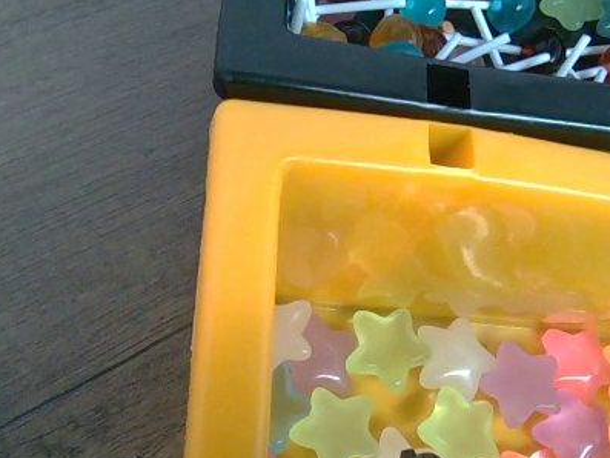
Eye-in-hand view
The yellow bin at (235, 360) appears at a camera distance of 0.077m.
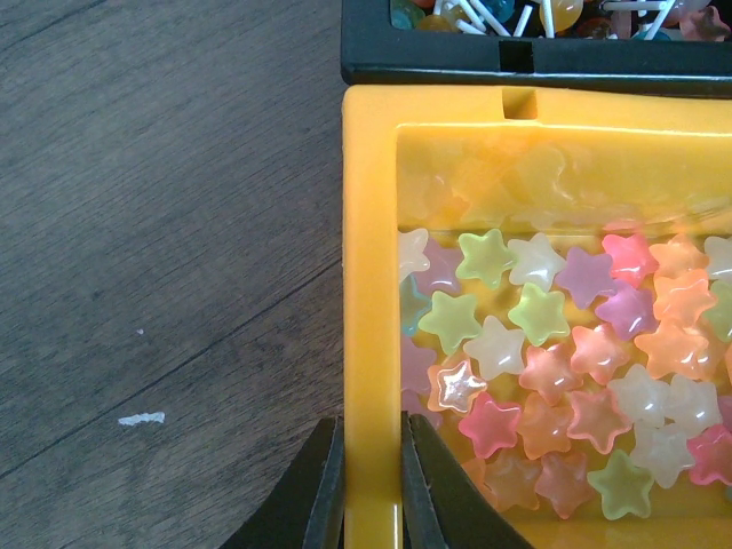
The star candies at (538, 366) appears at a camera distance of 0.150m.
